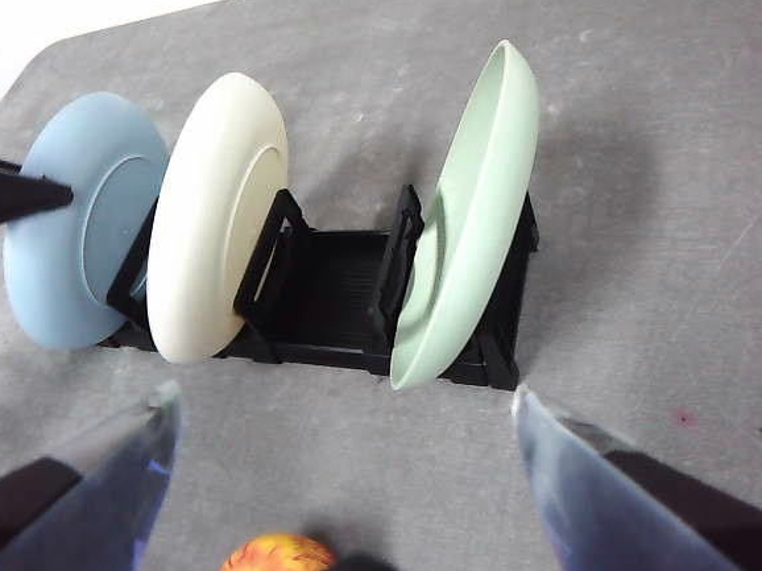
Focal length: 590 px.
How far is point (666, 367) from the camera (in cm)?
34.5
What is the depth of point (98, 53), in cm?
87.7
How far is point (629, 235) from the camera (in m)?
0.398
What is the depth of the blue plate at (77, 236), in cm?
42.4
